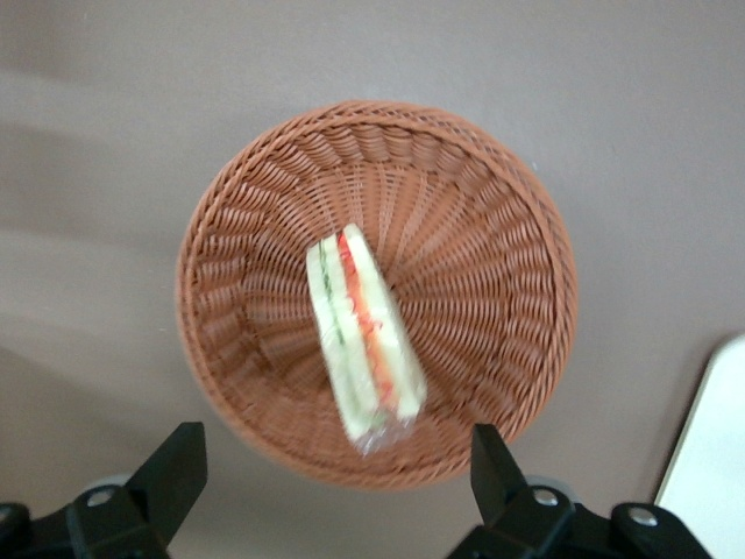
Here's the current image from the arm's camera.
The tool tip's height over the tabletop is 227 millimeters.
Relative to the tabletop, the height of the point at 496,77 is 0 millimeters.
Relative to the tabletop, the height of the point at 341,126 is 47 millimeters.
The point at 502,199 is 37 millimeters above the tabletop.
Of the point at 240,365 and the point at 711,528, the point at 711,528 is lower.
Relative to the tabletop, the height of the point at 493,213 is 22 millimeters.
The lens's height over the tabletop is 375 millimeters.
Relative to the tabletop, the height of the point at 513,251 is 23 millimeters.
